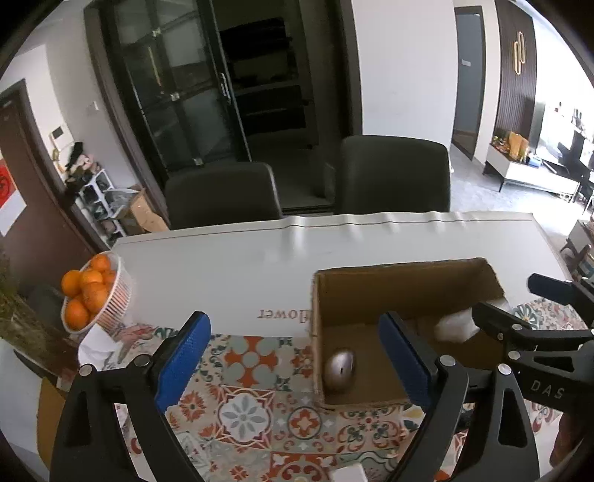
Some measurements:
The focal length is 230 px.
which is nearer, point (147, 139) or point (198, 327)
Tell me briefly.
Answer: Of point (198, 327) and point (147, 139), the one nearer the lens is point (198, 327).
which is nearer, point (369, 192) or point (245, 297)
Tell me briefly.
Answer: Of point (245, 297) and point (369, 192), the one nearer the lens is point (245, 297).
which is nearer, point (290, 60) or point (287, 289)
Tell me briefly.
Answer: Of point (287, 289) and point (290, 60), the one nearer the lens is point (287, 289).
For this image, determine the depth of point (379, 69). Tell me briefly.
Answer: From where the picture was taken, point (379, 69) is about 0.832 meters away.
